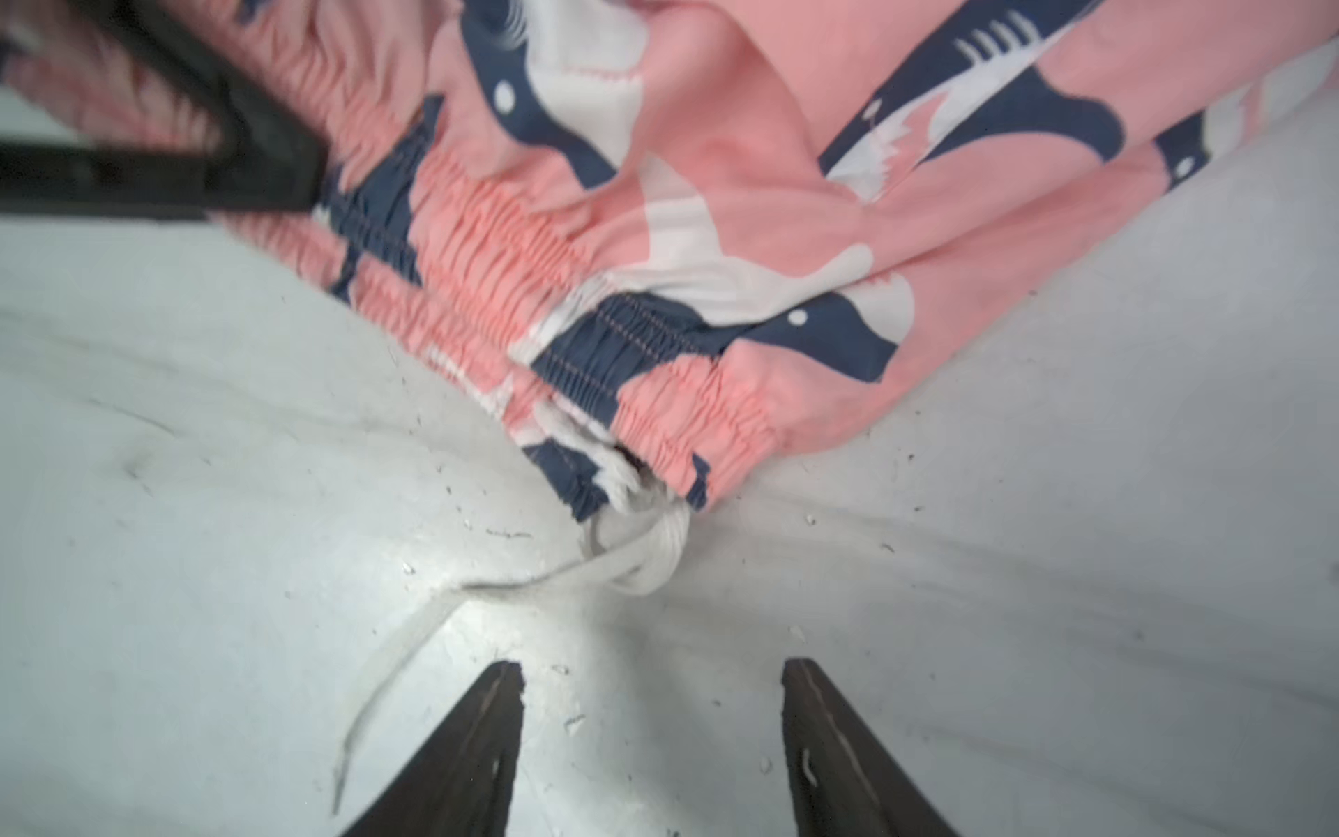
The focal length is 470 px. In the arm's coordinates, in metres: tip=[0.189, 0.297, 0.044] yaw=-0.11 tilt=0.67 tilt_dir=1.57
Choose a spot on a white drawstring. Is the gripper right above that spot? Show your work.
White drawstring: pixel (637, 562)
Where the gripper would land: (671, 647)
Gap right in the image ~ -0.009 m
Gap up in the image ~ 0.020 m
Image right, in the arm's axes = (cos(yaw), sin(yaw)) = (cos(-0.11), sin(-0.11)) = (0.994, -0.110)
Image up, in the arm's axes = (-sin(yaw), cos(yaw)) = (0.110, 0.994)
Move = gap right * image right + gap up * image up = -0.009 * (0.994, -0.110) + 0.020 * (0.110, 0.994) = (-0.007, 0.021) m
Goal = tip + move = (0.189, 0.297) + (-0.007, 0.021) = (0.182, 0.318) m
Length of the move = sqrt((-0.007)**2 + 0.021**2) = 0.022 m
Lined up (within 0.02 m)? 0.022 >= 0.02, so no
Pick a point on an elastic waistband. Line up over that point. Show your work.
Elastic waistband: pixel (508, 239)
Where the gripper would land: (671, 647)
Gap right in the image ~ -0.036 m
Gap up in the image ~ 0.091 m
Image right, in the arm's axes = (cos(yaw), sin(yaw)) = (cos(-0.11), sin(-0.11)) = (0.994, -0.110)
Image up, in the arm's axes = (-sin(yaw), cos(yaw)) = (0.110, 0.994)
Move = gap right * image right + gap up * image up = -0.036 * (0.994, -0.110) + 0.091 * (0.110, 0.994) = (-0.026, 0.094) m
Goal = tip + move = (0.189, 0.297) + (-0.026, 0.094) = (0.163, 0.391) m
Length of the move = sqrt((-0.026)**2 + 0.094**2) = 0.098 m
Already lined up (within 0.02 m)? 0.098 >= 0.02, so no
